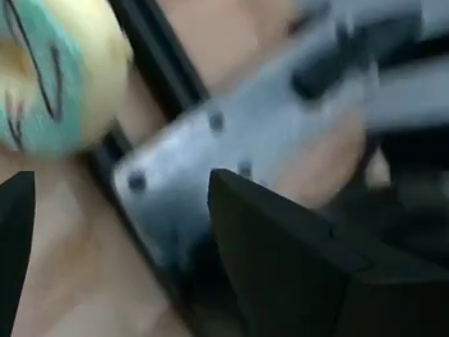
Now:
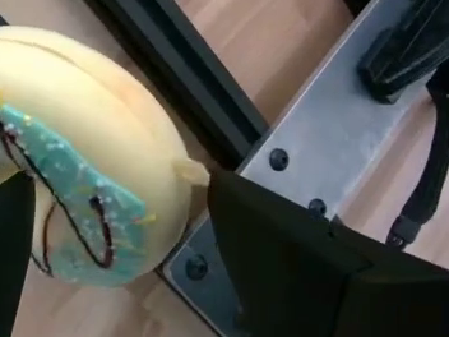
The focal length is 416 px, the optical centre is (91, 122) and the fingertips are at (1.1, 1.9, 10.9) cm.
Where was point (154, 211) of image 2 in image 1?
[92, 62]
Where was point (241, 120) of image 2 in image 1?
[187, 84]
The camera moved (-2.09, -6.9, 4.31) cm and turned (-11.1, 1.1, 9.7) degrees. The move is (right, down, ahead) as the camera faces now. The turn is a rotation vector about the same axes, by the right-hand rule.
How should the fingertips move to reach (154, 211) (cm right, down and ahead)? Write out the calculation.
Match in image 1: (92, 62)
Lens distortion: small
Without the rotation = (92, 62) rotated by (11.1, -1.1, -9.7) degrees = (66, -22)
Parallax in y = -22 - 211 = -233 px
Pixels from centre = -22 - 122 = -144 px
Depth = (focal length * move down - pixels from centre * move ahead) / parallax = (416 * (-6.9) - (-144) * 4.31) / (-233) = (-2870.4 - (-620.64)) / (-233) = -2249.76 / (-233) = 9.7 cm
Right of the camera = (x - centre x) * depth / focal length = (154 - 91) * 9.7 / 416 = 1.5 cm
Down from the camera = (y - centre y) * depth / focal length = (211 - 122) * 9.7 / 416 = 2.1 cm
From the fingertips = (right, down, depth) - fingertips = (1.5, 2.1, 9.7) - (1.1, 1.9, 10.9) = (0.4, 0.2, -1.2) cm
Would the fingertips close on that exact spot? yes
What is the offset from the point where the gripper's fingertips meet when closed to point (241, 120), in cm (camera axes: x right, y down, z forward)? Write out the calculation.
Match in image 1: (187, 84)
Lens distortion: small
Without the rotation = (187, 84) rotated by (11.1, -1.1, -9.7) degrees = (167, -15)
Parallax in y = -15 - 120 = -135 px
Pixels from centre = -15 - 122 = -137 px
Depth = (focal length * move down - pixels from centre * move ahead) / parallax = (416 * (-6.9) - (-137) * 4.31) / (-135) = (-2870.4 - (-590.47)) / (-135) = -2279.93 / (-135) = 16.9 cm
Right of the camera = (x - centre x) * depth / focal length = (241 - 91) * 16.9 / 416 = 6.1 cm
Down from the camera = (y - centre y) * depth / focal length = (120 - 122) * 16.9 / 416 = -0.1 cm
From the fingertips = (right, down, depth) - fingertips = (6.1, -0.1, 16.9) - (1.1, 1.9, 10.9) = (5.0, -2.0, 6.0) cm
Would the fingertips close on that exact spot? no
